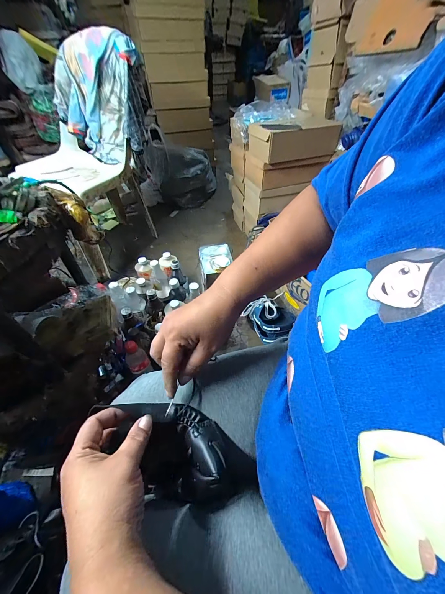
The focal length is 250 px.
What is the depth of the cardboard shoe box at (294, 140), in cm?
98.3
